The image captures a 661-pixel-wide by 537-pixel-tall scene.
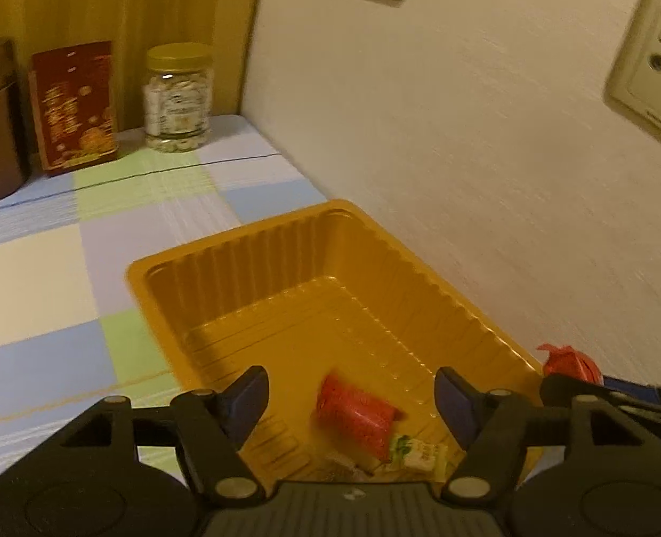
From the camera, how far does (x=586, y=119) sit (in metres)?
0.22

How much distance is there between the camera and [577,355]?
172mm

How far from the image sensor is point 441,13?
291 millimetres

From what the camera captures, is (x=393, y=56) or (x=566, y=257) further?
(x=393, y=56)

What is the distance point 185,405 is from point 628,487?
0.326 feet

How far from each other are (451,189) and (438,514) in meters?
0.32

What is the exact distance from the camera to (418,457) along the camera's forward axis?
9.78 inches

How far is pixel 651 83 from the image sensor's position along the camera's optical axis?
0.561 ft

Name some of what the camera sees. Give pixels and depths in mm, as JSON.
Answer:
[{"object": "checked counter", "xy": [27, 281], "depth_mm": 305}, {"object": "red box", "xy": [76, 105], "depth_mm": 388}, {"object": "yellow lid", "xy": [179, 57], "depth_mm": 437}, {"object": "yellow tray", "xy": [236, 271], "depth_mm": 316}, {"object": "red candy packet", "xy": [356, 414], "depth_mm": 248}, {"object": "wall", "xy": [470, 152], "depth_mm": 315}]

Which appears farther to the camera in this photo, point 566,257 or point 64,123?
point 64,123

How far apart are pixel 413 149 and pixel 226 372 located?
261 millimetres

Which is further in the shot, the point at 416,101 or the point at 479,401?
the point at 416,101

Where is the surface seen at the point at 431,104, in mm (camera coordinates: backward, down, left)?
(-334, -149, -90)

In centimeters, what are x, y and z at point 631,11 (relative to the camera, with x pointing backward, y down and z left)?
(-16.4, -17.2, -19.4)

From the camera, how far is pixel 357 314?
357mm

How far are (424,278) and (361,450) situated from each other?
0.14m

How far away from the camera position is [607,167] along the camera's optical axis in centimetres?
22.1

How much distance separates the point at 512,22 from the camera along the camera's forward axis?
0.797ft
